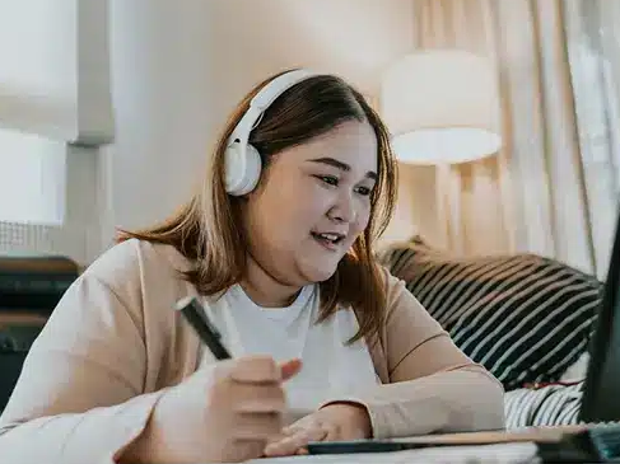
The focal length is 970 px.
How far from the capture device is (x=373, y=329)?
1226mm

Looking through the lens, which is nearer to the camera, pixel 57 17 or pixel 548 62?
pixel 57 17

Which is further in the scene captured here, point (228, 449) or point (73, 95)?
point (73, 95)

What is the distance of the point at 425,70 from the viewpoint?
276 centimetres

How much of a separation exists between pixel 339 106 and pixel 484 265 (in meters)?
1.08

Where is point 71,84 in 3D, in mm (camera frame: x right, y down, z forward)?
(-605, -376, 2479)

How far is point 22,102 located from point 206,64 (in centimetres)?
58

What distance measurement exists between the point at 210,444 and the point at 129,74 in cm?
212

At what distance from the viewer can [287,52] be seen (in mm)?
2995

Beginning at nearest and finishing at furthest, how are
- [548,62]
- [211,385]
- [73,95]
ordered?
[211,385] < [73,95] < [548,62]

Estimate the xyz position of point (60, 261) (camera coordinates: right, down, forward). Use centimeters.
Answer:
(-55, 6, 214)

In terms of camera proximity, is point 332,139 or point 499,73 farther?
point 499,73

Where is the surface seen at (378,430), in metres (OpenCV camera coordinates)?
(0.06, 0.17, 0.85)

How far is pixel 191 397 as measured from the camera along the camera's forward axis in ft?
2.02

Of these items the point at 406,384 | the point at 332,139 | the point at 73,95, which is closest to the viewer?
the point at 406,384

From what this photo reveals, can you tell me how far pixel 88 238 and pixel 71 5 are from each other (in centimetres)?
60

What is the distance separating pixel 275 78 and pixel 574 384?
90cm

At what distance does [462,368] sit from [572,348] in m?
0.90

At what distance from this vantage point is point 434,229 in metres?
3.26

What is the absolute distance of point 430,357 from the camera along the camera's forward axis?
3.97 ft

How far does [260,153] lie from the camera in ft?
3.91

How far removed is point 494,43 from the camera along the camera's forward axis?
3.08 meters

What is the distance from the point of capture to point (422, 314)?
50.6 inches
